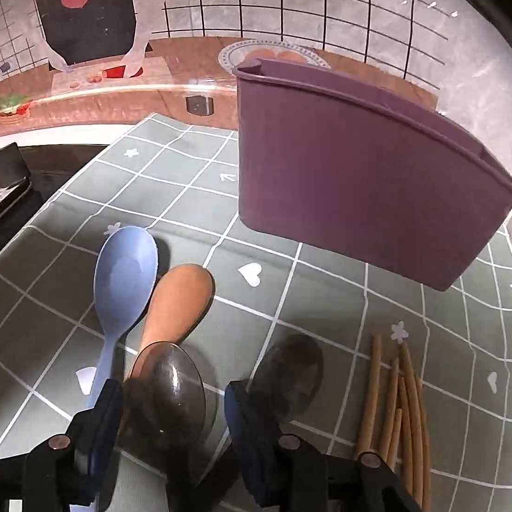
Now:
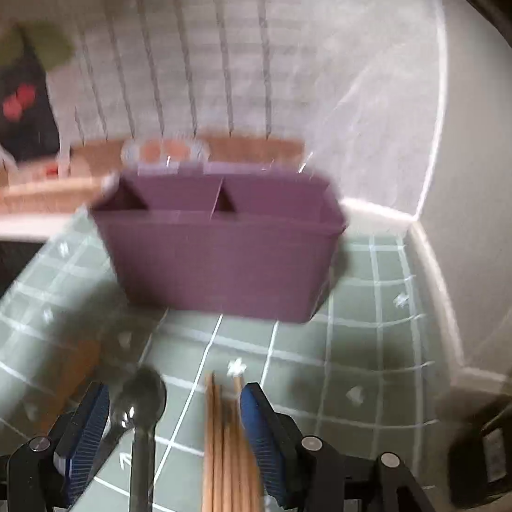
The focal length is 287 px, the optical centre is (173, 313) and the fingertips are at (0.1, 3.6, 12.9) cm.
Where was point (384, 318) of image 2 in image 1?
[503, 305]
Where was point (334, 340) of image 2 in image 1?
[470, 319]
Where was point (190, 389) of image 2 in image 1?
[352, 353]
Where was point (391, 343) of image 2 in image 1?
out of view
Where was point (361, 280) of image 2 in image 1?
[480, 259]
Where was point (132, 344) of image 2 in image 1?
[262, 281]
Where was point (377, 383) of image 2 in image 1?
[506, 372]
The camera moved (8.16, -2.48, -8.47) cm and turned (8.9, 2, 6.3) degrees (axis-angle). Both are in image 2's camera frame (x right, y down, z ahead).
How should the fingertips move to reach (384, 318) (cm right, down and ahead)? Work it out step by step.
Same point in image 1: (503, 305)
Lens distortion: too large to triangulate
Depth ≈ 20.9 cm
Right of the camera ≈ 19.2 cm
Down from the camera ≈ 0.5 cm
Offset = (right, down, depth) - fingertips = (19.2, 0.5, 20.9) - (0.1, 3.6, 12.9) = (19.1, -3.1, 8.0) cm
Would closing now pinch that exact spot? no
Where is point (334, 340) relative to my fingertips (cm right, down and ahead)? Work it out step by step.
Same point in image 1: (470, 319)
Lens distortion: too large to triangulate
Depth ≈ 21.8 cm
Right of the camera ≈ 13.8 cm
Down from the camera ≈ 2.3 cm
Offset = (right, down, depth) - fingertips = (13.8, 2.3, 21.8) - (0.1, 3.6, 12.9) = (13.7, -1.3, 8.9) cm
Would closing now pinch that exact spot? no
